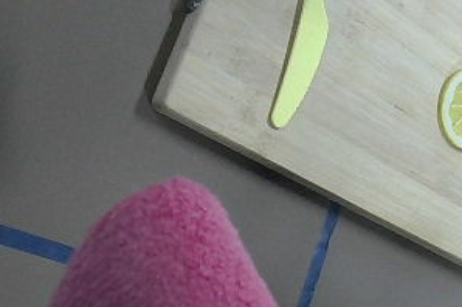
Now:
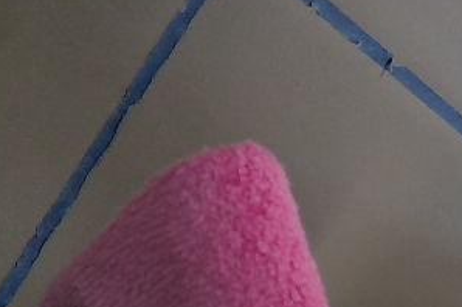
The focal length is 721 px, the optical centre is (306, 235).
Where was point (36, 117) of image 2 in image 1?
out of view
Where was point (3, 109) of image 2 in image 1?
out of view
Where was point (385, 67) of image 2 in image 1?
out of view
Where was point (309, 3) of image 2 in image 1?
out of view
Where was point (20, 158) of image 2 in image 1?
out of view
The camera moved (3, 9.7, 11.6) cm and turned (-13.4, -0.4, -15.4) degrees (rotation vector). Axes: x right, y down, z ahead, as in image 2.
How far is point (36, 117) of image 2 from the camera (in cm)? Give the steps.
Same point in image 1: out of view, so can't triangulate
Estimated depth ≈ 35.5 cm
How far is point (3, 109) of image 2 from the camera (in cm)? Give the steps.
Same point in image 1: out of view, so can't triangulate
Estimated depth ≈ 34.6 cm
